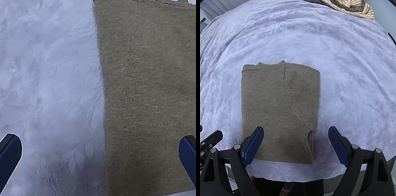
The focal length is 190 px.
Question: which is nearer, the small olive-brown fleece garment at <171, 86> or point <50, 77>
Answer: small olive-brown fleece garment at <171, 86>

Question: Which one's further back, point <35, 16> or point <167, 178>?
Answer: point <35, 16>

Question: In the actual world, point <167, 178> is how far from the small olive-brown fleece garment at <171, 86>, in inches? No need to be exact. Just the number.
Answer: 5

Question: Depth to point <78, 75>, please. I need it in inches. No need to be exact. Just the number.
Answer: 10

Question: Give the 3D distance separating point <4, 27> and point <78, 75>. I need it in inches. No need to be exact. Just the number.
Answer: 6

